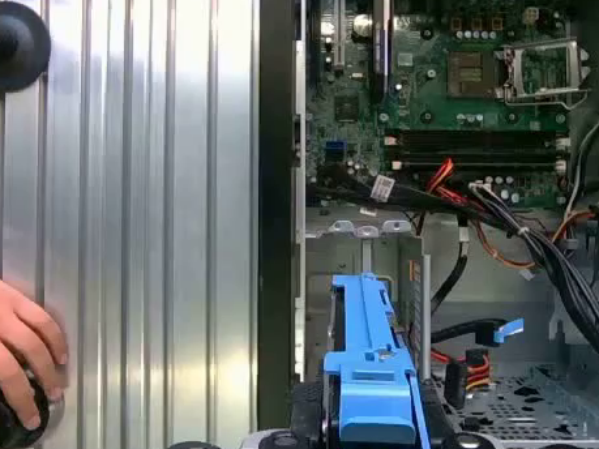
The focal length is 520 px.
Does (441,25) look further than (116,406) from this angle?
No

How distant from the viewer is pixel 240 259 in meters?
0.478

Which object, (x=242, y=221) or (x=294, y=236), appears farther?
(x=242, y=221)

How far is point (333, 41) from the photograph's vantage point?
445mm

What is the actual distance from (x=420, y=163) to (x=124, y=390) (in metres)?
0.339

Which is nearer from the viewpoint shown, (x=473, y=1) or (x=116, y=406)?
(x=473, y=1)

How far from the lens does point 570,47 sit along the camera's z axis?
0.413 metres

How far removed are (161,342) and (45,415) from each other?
0.369 ft

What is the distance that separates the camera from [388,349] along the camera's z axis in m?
0.147

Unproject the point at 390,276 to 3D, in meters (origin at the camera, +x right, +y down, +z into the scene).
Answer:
(0.082, 0.046, 0.464)

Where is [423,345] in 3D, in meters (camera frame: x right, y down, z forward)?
(0.078, 0.076, 0.325)

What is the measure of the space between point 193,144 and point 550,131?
1.045 feet

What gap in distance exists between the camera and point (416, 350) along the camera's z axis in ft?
1.110

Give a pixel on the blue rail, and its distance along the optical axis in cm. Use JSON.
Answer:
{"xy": [369, 387], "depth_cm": 12.3}

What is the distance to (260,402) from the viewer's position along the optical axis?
0.303m

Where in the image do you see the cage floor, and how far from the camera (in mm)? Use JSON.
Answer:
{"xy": [514, 392], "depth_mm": 412}

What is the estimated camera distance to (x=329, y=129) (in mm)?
454

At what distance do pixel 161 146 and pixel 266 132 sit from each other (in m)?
0.211

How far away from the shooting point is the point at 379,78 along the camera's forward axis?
0.384m
